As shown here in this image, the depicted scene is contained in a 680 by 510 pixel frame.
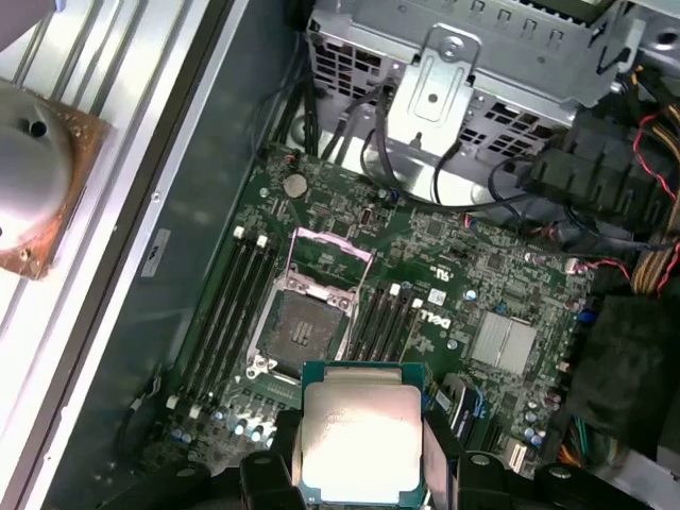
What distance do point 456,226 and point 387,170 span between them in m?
0.089

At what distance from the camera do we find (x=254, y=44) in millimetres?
259

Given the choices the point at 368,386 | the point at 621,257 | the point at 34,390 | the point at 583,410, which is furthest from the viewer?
the point at 34,390

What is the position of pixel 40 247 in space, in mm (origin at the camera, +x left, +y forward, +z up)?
(263, 370, 11)

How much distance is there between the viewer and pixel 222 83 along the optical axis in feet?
0.747

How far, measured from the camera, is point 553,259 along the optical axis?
358 mm

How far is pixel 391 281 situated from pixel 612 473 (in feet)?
0.669

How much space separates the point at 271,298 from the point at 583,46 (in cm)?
29.1

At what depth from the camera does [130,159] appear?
38.5cm

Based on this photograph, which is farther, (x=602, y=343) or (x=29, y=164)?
(x=29, y=164)

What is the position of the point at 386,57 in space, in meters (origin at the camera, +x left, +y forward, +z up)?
(-0.033, 0.289, 0.139)

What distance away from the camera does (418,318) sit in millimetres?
353

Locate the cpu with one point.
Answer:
(361,438)

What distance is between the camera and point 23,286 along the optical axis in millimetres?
378

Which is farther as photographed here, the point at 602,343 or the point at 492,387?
the point at 492,387

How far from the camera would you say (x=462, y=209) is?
0.349m

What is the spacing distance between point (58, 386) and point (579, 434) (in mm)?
347

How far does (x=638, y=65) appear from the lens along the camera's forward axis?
261 millimetres
